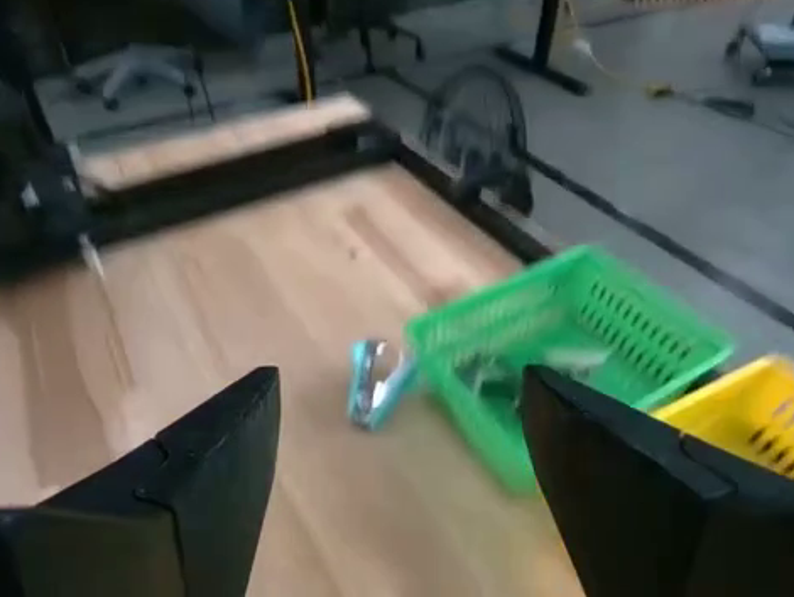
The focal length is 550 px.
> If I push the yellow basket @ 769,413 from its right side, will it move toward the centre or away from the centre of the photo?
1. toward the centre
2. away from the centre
1. toward the centre
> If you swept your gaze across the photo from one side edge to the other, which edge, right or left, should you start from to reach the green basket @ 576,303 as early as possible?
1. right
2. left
1. right
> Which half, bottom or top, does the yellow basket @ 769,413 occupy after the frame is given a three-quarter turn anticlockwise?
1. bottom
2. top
1. bottom
